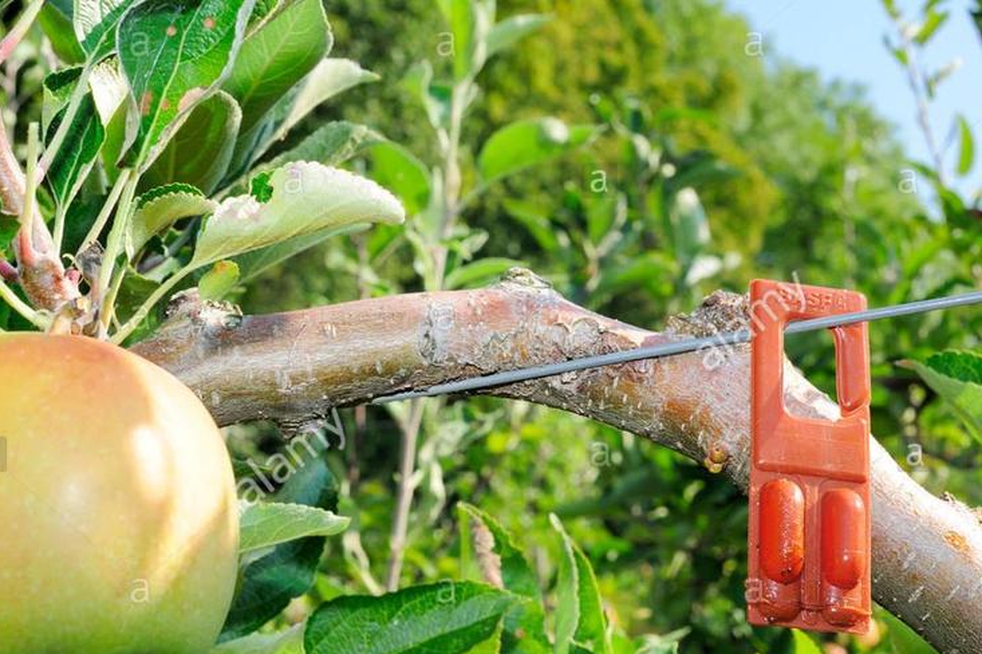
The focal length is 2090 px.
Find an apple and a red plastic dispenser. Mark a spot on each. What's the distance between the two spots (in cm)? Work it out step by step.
Apple: at (36, 532), depth ≈ 40.4 cm
Red plastic dispenser: at (808, 473), depth ≈ 44.9 cm
Gap in the image plane ≈ 15.7 cm
Depth gap = 44.9 − 40.4 = 4.5 cm
Distance = √(gap in the image plane² + depth gap²) = √(15.7² + 4.5²) = 16.3 cm
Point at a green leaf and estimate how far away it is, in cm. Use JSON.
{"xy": [386, 650], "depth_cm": 54.6}
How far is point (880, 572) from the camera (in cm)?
45.1
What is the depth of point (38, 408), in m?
0.410
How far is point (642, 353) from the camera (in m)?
0.459
